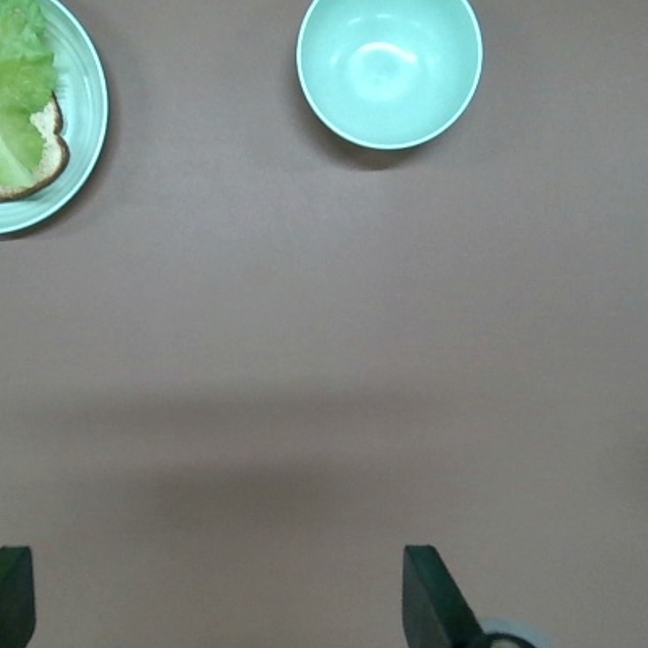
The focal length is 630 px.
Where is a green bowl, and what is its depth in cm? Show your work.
Position in the image: (389, 39)
Endpoints: (297, 54), (481, 54)
Size in the image = 481 - 297 = 184 px
Physical size: about 13.6 cm
Distance = focal length * physical size / size in the image = 630 * 13.6 / 184 = 46.6 cm
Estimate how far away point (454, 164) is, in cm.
51.6
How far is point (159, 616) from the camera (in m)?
0.548
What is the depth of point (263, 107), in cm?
51.0
